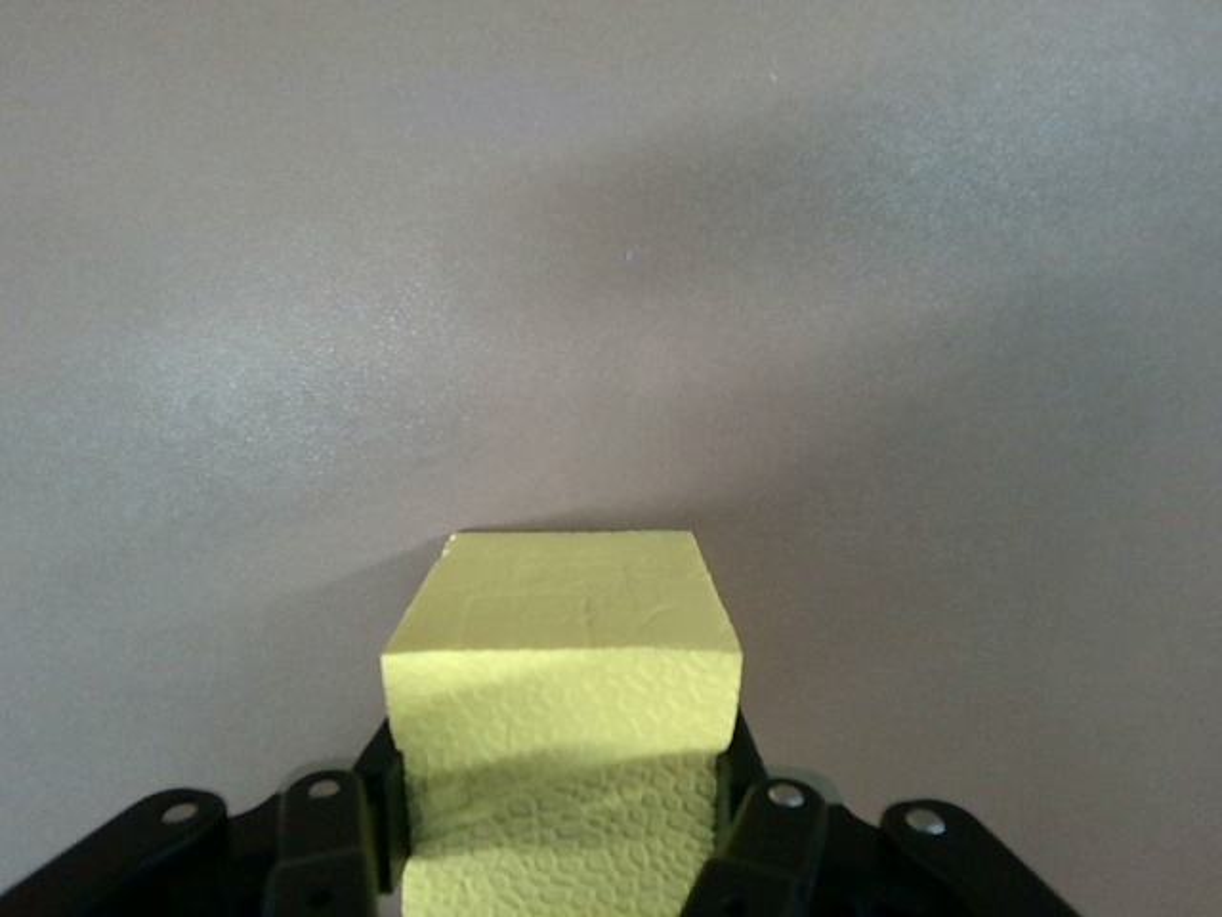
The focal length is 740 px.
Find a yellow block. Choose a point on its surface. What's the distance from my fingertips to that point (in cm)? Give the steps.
Where the fingertips would meet: at (570, 746), depth ~ 16.4 cm
Yellow block: at (562, 667), depth ~ 12.3 cm
Forward = object depth - fingertip depth = 12.3 - 16.4 = -4.1 cm
Right of the fingertips ~ 0.1 cm
Down from the fingertips ~ -2.9 cm
Total distance = sqrt(forward**2 + right**2 + down**2) = sqrt((-4.1)**2 + 0.1**2 + (-2.9)**2) = 5.0 cm
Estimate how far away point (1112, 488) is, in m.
0.186
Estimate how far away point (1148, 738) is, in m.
0.202
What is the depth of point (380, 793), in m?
0.122
